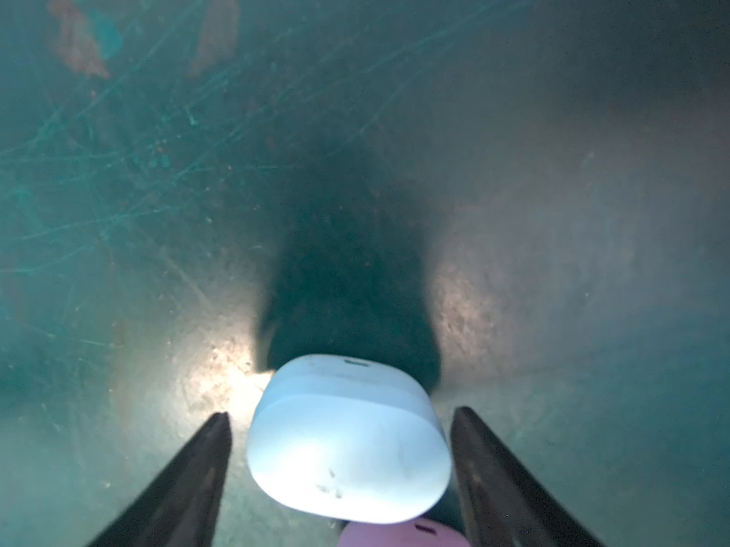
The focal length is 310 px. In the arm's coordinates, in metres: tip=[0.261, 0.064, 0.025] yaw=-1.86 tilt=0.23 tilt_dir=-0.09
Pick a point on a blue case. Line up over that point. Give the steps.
Blue case: pixel (346, 450)
Going straight down, the gripper lands at: (346, 433)
Gap right in the image ≈ 0.001 m
Gap up in the image ≈ 0.004 m
Image right, in the arm's axes = (cos(yaw), sin(yaw)) = (cos(-1.86), sin(-1.86)) = (-0.285, -0.958)
Image up, in the arm's axes = (-sin(yaw), cos(yaw)) = (0.958, -0.285)
Move = gap right × image right + gap up × image up = 0.001 × (-0.285, -0.958) + 0.004 × (0.958, -0.285) = (0.004, -0.002) m
Target = tip + move = (0.261, 0.064) + (0.004, -0.002) = (0.265, 0.062) m
Distance to move = √(0.004² + (-0.002)²) = 0.004 m
Already lined up (within 0.02 m)? 0.004 < 0.02, so yes
